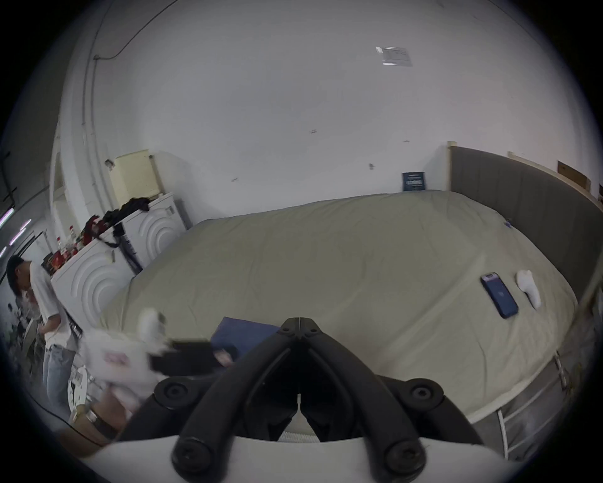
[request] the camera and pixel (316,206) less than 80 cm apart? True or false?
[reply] false
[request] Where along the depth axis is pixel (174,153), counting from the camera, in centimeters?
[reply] Its depth is about 116.1 cm.
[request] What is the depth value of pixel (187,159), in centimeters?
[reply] I'd estimate 118.1 cm.
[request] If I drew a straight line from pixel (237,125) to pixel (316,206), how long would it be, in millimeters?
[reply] Roughly 801 mm.
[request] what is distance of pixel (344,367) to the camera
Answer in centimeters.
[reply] Around 5.7 cm.
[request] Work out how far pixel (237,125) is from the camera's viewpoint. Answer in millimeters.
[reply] Estimated at 1024 mm.
